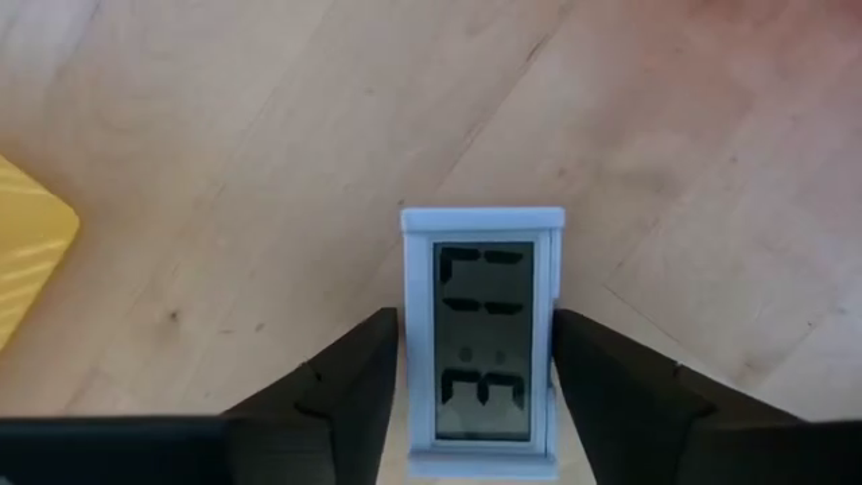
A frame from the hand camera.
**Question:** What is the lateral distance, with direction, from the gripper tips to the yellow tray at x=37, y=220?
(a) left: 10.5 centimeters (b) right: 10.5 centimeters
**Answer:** a

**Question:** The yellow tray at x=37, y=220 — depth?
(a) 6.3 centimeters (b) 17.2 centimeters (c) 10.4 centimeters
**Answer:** c

